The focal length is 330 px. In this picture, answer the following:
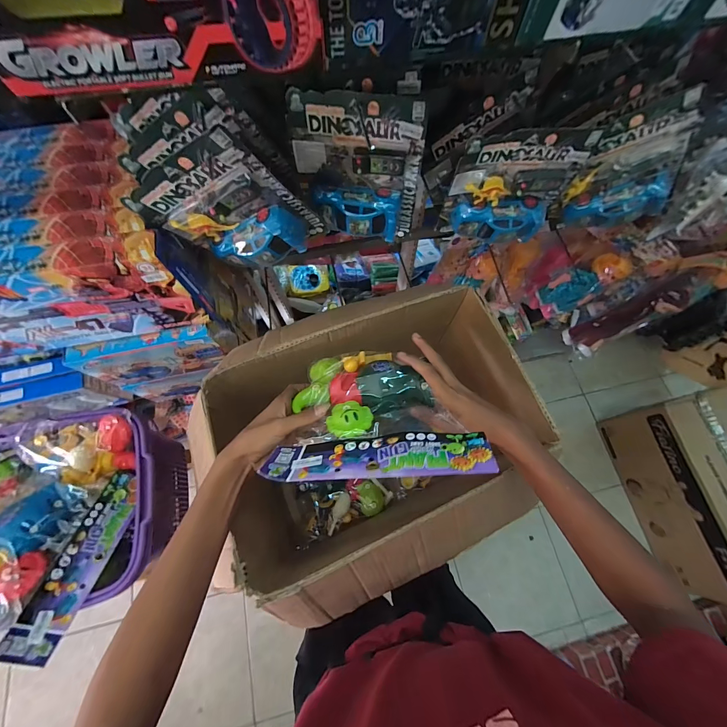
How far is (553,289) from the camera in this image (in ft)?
3.550

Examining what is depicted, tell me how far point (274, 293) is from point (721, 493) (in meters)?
1.598

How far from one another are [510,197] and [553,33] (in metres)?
0.240

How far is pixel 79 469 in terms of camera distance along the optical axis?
21.62 inches

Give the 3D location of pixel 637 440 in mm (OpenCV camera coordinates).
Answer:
(1082, 306, 1258)

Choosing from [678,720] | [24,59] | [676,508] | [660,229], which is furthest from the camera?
[676,508]

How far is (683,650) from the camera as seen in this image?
0.255 meters

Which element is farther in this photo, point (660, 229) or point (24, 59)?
point (660, 229)

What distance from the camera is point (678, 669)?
242mm

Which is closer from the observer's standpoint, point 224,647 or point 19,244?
point 19,244

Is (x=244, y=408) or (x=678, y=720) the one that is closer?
(x=678, y=720)

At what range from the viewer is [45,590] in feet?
1.510

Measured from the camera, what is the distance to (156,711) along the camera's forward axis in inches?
11.44

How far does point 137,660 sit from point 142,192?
0.510 meters

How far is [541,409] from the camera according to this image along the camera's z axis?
1.573ft

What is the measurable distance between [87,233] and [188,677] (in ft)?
4.782

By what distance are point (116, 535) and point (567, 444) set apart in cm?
170.9

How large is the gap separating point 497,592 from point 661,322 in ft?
4.405

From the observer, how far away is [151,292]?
531mm

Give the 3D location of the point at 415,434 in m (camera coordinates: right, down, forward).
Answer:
(0.058, 0.078, 0.357)

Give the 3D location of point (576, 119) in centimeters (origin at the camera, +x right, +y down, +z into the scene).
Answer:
(34.7, -39.5, 51.8)

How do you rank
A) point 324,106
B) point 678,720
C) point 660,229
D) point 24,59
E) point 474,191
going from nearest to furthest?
point 678,720 < point 24,59 < point 324,106 < point 474,191 < point 660,229

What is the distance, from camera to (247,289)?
1.040m
